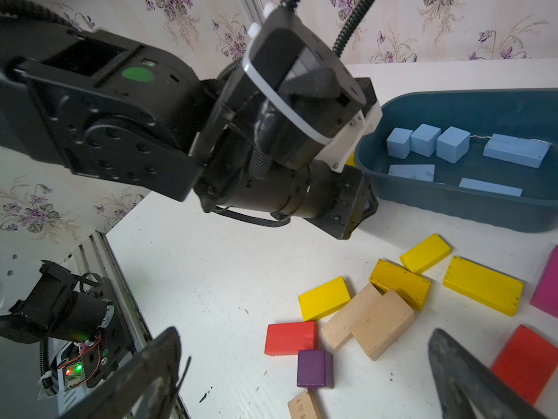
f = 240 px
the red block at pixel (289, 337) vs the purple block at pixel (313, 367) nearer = purple block
